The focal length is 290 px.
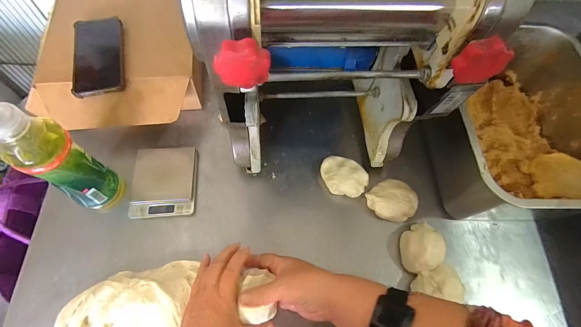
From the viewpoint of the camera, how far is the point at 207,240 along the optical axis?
1.550 ft

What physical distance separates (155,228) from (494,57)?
0.496m

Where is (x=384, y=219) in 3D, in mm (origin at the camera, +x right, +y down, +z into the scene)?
(161, 95, 499)

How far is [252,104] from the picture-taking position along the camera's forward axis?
375mm

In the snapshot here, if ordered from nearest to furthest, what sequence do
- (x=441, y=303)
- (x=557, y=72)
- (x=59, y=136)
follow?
(x=441, y=303), (x=59, y=136), (x=557, y=72)

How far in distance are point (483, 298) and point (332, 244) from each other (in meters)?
0.250

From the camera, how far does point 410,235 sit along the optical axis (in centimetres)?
47.1

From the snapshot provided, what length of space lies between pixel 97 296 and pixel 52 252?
0.445ft

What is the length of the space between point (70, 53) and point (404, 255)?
0.659m

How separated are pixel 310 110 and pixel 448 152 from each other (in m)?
0.262

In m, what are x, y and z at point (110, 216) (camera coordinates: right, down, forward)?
(-0.298, 0.088, 0.484)

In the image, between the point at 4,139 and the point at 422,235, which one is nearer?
the point at 4,139

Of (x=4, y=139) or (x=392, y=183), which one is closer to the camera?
(x=4, y=139)

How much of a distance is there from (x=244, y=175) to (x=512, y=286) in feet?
1.560

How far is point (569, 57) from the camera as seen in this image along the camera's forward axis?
49.8 centimetres

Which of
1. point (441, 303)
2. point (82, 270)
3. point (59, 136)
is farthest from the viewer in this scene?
point (82, 270)

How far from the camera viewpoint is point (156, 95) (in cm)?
50.2

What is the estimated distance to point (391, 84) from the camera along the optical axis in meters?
0.427

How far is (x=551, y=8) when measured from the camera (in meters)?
0.829

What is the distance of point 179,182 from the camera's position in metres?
0.496

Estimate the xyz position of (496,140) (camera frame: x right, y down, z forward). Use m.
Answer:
(0.363, -0.040, 0.515)

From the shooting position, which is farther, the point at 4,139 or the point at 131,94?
the point at 131,94

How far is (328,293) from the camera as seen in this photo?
1.044 ft
